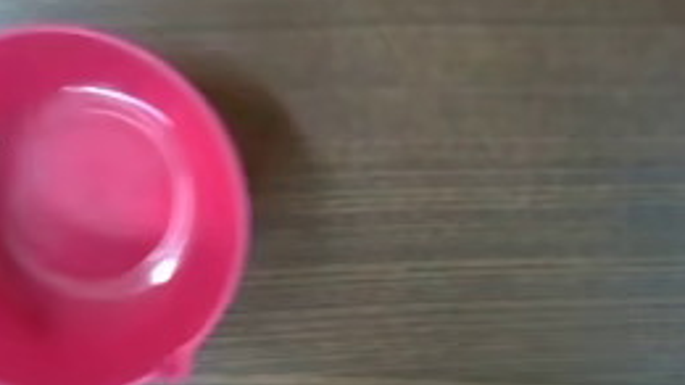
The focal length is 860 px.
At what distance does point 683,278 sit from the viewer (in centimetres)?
25.4

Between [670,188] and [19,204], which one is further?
[670,188]

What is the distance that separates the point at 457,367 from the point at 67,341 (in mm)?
111

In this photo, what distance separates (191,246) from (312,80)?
0.056 m

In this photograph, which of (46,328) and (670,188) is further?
(670,188)

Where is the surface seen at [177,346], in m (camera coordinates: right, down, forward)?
(-0.040, 0.037, 0.203)

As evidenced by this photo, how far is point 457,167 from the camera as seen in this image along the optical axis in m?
0.243

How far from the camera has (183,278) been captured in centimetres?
22.8

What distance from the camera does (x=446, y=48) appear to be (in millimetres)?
239

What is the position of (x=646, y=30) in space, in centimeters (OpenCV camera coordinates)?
(8.3, -4.4, 24.4)

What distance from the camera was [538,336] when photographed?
252 mm

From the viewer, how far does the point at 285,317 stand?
244 millimetres

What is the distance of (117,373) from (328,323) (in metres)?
0.067

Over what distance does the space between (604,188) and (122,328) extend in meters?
0.140

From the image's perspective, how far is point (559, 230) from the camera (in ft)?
0.815

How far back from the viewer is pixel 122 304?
9.06 inches

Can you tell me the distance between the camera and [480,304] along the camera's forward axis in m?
0.249

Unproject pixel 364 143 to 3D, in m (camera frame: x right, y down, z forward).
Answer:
(0.006, -0.013, 0.240)

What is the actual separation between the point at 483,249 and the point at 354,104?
0.055 m

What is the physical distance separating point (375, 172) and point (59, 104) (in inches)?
3.43
